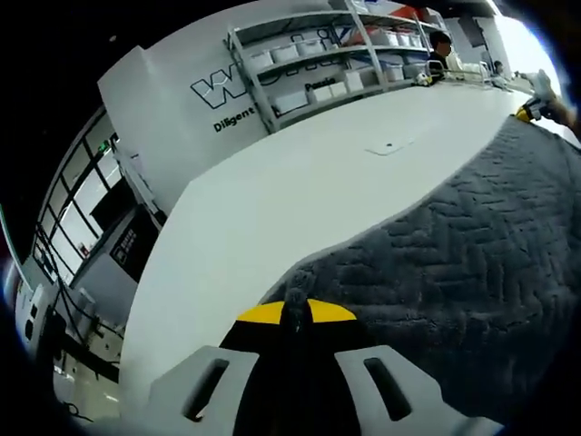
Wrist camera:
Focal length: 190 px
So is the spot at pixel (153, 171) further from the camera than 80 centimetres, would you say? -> Yes
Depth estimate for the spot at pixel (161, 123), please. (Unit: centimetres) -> Approx. 169.0 centimetres
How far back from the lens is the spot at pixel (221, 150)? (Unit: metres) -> Approx. 2.178 metres
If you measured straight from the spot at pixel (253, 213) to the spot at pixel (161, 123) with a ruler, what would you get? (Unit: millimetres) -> Approx. 2387 millimetres
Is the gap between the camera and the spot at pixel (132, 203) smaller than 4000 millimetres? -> Yes
